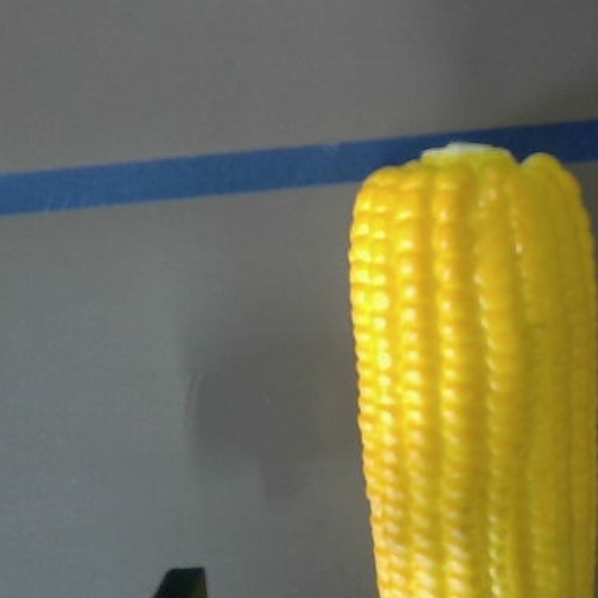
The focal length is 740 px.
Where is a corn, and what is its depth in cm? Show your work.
Pixel: (473, 287)
Edges: (359, 420), (595, 420)
Apparent size = 595 - 359 = 236 px
Physical size ~ 4.8 cm
Distance = focal length * physical size / apparent size = 740 * 4.8 / 236 = 15.1 cm
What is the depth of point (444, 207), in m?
0.137
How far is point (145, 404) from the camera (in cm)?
18.5
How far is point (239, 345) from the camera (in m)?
0.183
